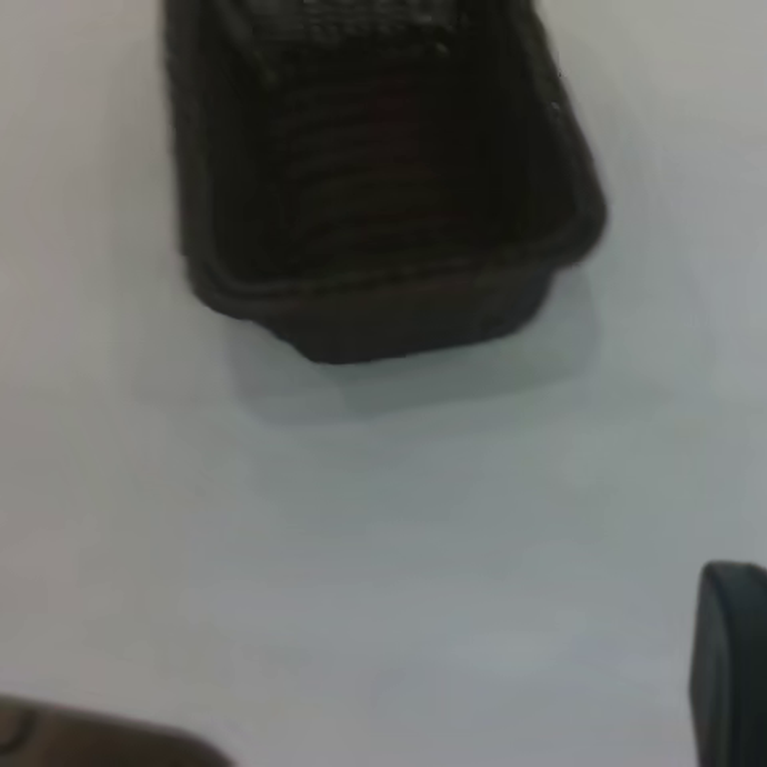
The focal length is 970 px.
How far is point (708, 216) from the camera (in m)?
0.58
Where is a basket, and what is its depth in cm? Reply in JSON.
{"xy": [369, 168], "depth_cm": 57.9}
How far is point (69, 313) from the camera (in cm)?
54.3
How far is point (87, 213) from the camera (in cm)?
58.1
